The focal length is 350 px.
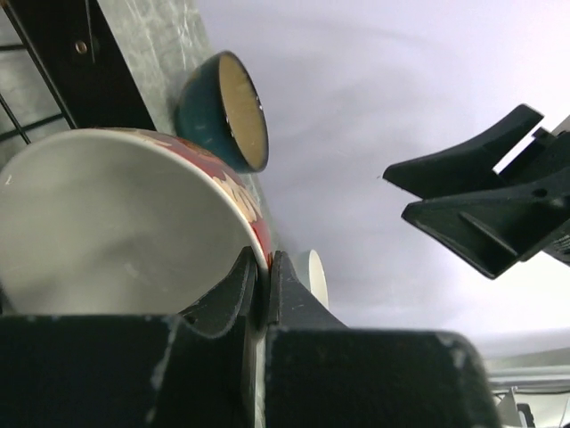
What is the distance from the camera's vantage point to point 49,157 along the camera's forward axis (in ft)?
0.396

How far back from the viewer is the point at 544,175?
0.243 m

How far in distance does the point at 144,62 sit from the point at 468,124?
17.53 inches

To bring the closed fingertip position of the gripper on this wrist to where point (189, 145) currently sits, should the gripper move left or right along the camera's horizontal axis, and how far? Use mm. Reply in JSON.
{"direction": "left", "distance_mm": 30}

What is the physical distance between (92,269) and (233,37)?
43.1cm

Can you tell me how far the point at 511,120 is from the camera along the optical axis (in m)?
0.267

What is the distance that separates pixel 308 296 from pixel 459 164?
0.232 metres

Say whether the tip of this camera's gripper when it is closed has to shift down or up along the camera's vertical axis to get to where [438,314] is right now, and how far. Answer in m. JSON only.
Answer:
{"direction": "down", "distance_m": 0.181}

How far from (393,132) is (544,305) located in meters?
0.461

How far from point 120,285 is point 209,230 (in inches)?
2.09

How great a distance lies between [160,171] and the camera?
0.143m

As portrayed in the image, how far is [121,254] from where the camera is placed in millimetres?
168

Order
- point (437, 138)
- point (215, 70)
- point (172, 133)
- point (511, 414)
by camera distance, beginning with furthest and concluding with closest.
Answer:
point (511, 414)
point (437, 138)
point (172, 133)
point (215, 70)

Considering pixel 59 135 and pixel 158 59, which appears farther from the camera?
pixel 158 59

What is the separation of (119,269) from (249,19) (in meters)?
0.430

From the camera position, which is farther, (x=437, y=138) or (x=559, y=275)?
(x=559, y=275)

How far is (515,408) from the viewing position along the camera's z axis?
2.003 feet

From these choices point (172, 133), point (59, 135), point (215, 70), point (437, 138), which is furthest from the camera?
point (437, 138)

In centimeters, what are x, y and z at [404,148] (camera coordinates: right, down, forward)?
(18.9, -10.6, 54.2)

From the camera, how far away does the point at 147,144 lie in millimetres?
111

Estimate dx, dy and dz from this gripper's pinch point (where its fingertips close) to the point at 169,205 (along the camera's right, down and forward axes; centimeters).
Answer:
(-4.6, -2.3, 0.9)

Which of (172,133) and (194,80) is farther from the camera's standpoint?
(172,133)

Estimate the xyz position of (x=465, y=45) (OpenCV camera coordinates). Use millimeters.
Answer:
(244, -228, 463)

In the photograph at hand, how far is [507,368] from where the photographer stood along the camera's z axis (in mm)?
724

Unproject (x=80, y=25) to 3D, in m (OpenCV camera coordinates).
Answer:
(-0.098, -0.092, 0.167)

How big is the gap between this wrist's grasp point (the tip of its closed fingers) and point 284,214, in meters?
0.476

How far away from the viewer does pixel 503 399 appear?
0.652 meters
